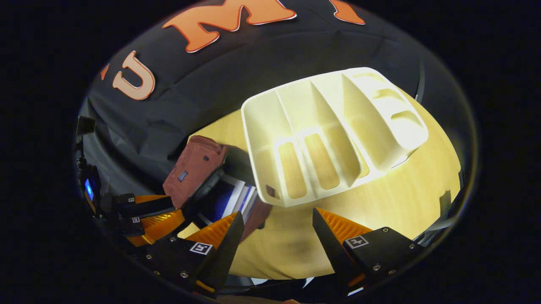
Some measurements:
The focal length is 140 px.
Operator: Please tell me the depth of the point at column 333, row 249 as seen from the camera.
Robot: 7.0 cm
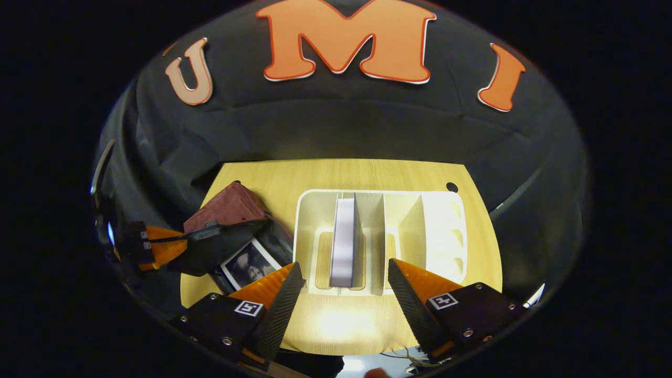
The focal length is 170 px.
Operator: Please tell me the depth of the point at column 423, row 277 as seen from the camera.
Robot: 9.7 cm
